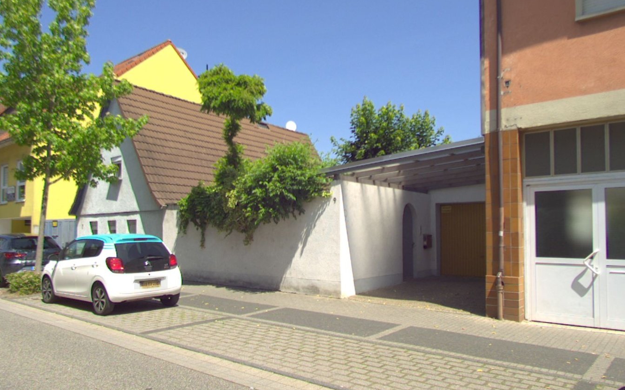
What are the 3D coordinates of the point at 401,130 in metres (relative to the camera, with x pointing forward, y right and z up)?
(15.10, 2.82, 1.99)

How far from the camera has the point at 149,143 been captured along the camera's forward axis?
15.9m

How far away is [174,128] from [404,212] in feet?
31.4

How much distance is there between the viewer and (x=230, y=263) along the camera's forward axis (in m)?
12.4

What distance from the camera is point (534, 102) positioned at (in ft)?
26.3

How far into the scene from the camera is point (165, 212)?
14.4 metres

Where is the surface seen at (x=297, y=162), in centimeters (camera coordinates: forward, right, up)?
(1078, -35, 74)

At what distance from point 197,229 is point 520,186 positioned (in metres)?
8.80

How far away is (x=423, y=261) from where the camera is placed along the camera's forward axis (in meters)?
13.5

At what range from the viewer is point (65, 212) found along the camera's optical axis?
70.2ft

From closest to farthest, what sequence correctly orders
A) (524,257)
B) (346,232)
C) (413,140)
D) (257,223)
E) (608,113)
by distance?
(608,113)
(524,257)
(346,232)
(257,223)
(413,140)

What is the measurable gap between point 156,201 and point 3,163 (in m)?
13.8

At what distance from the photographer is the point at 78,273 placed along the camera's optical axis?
28.2 feet

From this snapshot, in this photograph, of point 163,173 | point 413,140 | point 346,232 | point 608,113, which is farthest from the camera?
point 413,140

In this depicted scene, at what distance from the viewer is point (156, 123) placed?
1692cm

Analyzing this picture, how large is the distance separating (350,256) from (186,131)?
1021 cm

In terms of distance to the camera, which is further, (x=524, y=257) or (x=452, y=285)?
(x=452, y=285)

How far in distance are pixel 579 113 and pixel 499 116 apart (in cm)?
120

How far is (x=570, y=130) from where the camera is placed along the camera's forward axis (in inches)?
313

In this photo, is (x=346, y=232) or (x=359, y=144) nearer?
(x=346, y=232)

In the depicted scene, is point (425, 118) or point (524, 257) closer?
point (524, 257)

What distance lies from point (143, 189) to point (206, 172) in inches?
102

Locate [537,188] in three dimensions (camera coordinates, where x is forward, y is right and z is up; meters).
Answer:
(8.17, 3.84, 0.10)
